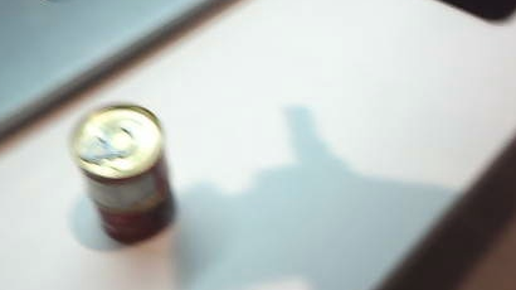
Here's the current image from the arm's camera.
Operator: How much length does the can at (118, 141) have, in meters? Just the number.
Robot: 0.08
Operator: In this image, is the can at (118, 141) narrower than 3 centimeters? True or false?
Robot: False
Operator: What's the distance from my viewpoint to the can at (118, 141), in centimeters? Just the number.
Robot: 33
